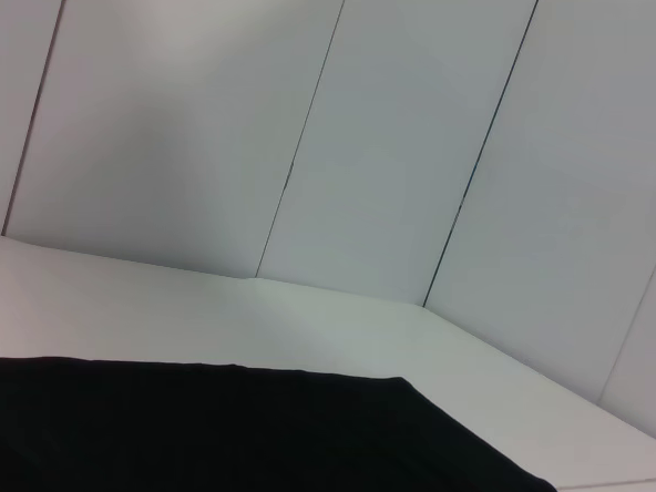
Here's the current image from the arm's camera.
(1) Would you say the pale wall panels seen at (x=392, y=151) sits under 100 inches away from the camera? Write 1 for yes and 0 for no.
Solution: 1
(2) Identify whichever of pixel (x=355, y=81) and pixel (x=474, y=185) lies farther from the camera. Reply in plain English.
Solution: That would be pixel (x=474, y=185).
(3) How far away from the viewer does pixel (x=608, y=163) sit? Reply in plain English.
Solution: It's about 42.9 inches away.
